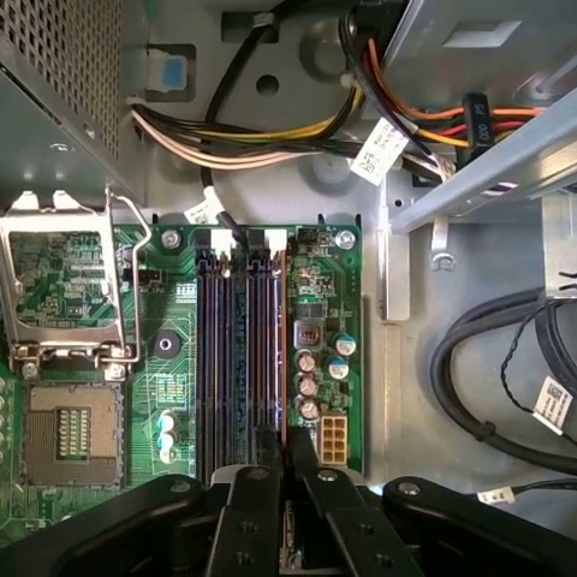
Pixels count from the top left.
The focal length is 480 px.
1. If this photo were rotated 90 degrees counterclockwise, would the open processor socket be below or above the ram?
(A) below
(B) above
A
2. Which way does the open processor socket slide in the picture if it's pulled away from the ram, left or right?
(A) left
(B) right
A
